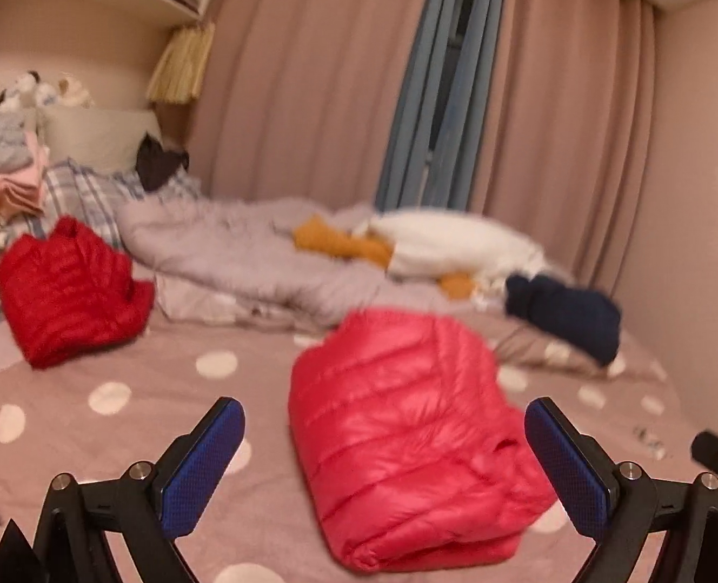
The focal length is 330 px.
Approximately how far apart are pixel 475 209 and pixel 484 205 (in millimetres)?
48

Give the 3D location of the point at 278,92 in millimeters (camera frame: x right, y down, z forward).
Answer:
(-353, -841, 1209)

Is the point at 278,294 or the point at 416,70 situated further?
the point at 416,70

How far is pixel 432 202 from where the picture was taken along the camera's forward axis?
123.9 cm

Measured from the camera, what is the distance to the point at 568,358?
1.739 feet

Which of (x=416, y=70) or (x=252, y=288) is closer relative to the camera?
(x=252, y=288)

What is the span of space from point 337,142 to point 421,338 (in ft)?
3.684

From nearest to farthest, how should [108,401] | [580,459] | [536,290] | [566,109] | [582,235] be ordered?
[580,459] → [108,401] → [536,290] → [566,109] → [582,235]

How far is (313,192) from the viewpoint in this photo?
1338 millimetres

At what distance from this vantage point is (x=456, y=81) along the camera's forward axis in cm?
105.9

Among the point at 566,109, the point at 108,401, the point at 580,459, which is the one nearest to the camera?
the point at 580,459

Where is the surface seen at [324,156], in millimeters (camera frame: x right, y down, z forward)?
(-148, -548, 1280)

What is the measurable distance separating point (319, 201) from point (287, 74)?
0.585 m

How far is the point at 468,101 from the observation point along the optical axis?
1.061 metres

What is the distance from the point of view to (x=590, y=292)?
57.4cm

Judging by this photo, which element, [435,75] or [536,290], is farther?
[435,75]

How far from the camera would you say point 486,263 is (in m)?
0.696

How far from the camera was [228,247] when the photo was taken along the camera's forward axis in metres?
0.778

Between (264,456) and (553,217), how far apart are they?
4.213 feet

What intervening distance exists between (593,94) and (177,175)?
5.421 ft

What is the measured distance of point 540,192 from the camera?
111.9cm

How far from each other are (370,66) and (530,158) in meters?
0.720

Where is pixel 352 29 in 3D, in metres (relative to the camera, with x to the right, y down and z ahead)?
(-0.053, -1.070, 1.060)
